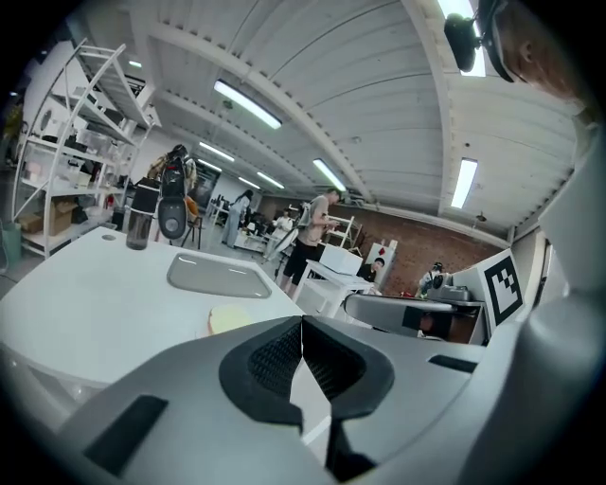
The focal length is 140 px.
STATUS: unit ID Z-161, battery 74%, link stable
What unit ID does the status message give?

The unit ID is Z-161.

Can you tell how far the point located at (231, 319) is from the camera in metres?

0.28

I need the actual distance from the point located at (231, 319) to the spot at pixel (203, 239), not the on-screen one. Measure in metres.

3.58

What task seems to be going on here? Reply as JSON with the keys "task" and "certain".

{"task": "using a gripper to handle items on a tabletop", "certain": false}

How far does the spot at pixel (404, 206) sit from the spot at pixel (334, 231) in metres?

2.19

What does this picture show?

A fisheye view from a gripper over a white table in a busy workshop-like room, with people, shelves and equipment in the background.

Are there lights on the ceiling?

Yes, there are.

